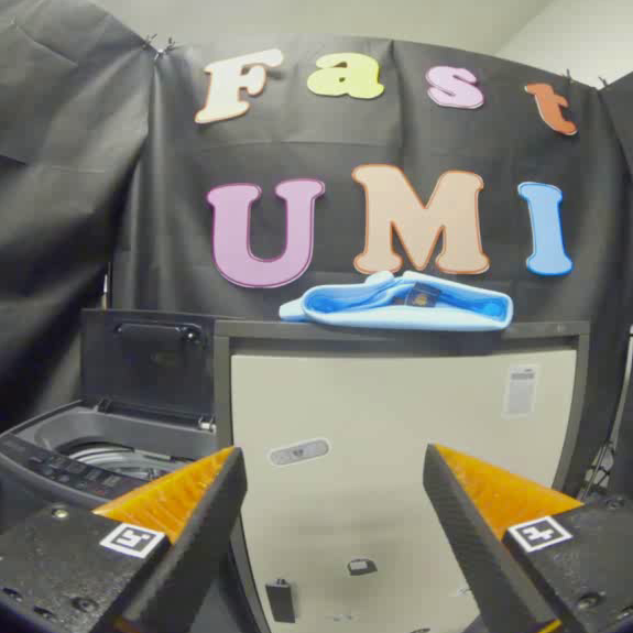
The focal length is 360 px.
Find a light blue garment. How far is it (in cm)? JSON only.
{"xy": [400, 303], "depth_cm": 32.7}
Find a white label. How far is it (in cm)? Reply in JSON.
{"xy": [521, 389], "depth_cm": 33.2}
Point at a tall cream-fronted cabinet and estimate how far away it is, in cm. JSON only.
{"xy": [400, 465], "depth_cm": 32.0}
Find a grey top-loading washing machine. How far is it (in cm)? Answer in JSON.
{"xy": [91, 459], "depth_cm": 50.9}
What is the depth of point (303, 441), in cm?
31.4
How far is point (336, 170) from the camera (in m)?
0.863
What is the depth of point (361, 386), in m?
0.319
